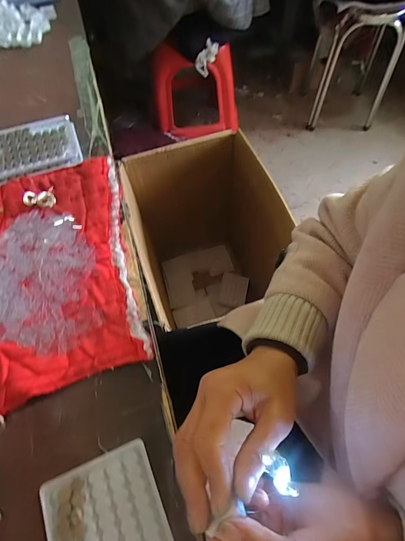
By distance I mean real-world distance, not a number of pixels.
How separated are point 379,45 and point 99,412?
1780mm

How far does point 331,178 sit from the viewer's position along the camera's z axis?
1.419 metres

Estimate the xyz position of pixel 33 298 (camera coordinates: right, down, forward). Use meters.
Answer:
(-0.192, 0.033, 0.368)

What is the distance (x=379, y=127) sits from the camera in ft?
5.116

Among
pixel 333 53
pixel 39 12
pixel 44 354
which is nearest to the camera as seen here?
pixel 44 354

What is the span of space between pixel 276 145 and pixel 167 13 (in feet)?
2.341

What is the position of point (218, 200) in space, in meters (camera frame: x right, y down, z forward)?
(0.049, -0.202, 0.935)

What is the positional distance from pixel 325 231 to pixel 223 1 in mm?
1104

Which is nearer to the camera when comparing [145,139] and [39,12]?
[39,12]

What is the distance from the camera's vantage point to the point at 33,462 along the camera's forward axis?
0.953 ft

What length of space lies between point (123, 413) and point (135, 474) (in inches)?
2.11

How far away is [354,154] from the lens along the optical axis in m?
1.520

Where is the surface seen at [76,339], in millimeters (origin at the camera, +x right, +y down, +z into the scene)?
(-134, 75, 342)

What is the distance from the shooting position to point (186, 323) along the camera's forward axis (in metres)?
1.067

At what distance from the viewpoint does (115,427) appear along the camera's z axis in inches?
11.74

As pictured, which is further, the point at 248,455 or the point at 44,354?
the point at 44,354

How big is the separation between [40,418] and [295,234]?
333 millimetres

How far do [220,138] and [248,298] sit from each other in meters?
0.527

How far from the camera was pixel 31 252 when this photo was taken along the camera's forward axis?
395 millimetres

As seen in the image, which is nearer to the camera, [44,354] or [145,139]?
[44,354]

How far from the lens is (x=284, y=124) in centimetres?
165.5

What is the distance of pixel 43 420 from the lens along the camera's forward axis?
0.311 meters

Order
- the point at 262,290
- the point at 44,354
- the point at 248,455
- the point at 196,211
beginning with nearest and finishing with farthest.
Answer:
the point at 248,455 < the point at 44,354 < the point at 196,211 < the point at 262,290
